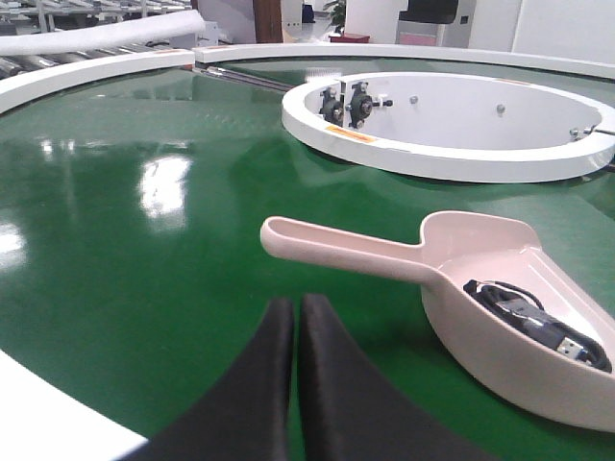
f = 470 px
Operator: is the surface at <597, 177> closer than 50 centimetres to the camera
Reply YES or NO.
Robot: NO.
Operator: Out of the surface at <438, 446> and the dustpan handle at <336, 249>, which one is the farther away?
Robot: The dustpan handle at <336, 249>.
Operator: Verify: the surface at <154, 96> has smaller depth from the camera than the surface at <589, 280>. Reply YES or NO.
Robot: NO.
Operator: The surface at <364, 126> closer than 200 centimetres to the lens? Reply YES or NO.
Robot: YES.
